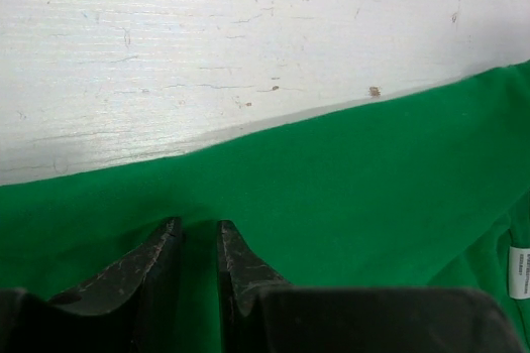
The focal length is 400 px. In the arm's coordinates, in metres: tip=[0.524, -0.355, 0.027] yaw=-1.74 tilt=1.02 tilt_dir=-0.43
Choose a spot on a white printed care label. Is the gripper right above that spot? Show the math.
White printed care label: at (525, 261)
Spot straight below the gripper: (192, 228)
Gap right in the image ≈ 0.189 m
Gap up in the image ≈ -0.019 m
Image right, in the arm's axes = (cos(yaw), sin(yaw)) = (cos(-1.74), sin(-1.74)) = (-0.168, -0.986)
Image up, in the arm's axes = (-sin(yaw), cos(yaw)) = (0.986, -0.168)
Move = gap right × image right + gap up × image up = 0.189 × (-0.168, -0.986) + (-0.019) × (0.986, -0.168) = (-0.050, -0.183) m
New position = tip + move = (0.524, -0.355) + (-0.050, -0.183) = (0.474, -0.538) m
Length of the move = √((-0.050)² + (-0.183)²) = 0.190 m
Lined up (within 0.02 m)? 0.190 ≥ 0.02, so no
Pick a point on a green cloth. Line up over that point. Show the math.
Green cloth: at (406, 191)
Spot straight below the gripper: (192, 228)
Gap right in the image ≈ 0.109 m
Gap up in the image ≈ 0.018 m
Image right, in the arm's axes = (cos(yaw), sin(yaw)) = (cos(-1.74), sin(-1.74)) = (-0.168, -0.986)
Image up, in the arm's axes = (-sin(yaw), cos(yaw)) = (0.986, -0.168)
Move = gap right × image right + gap up × image up = 0.109 × (-0.168, -0.986) + 0.018 × (0.986, -0.168) = (-0.001, -0.110) m
New position = tip + move = (0.524, -0.355) + (-0.001, -0.110) = (0.523, -0.465) m
Length of the move = √((-0.001)² + (-0.110)²) = 0.110 m
Lined up before the move (within 0.02 m)? 0.110 ≥ 0.02, so no
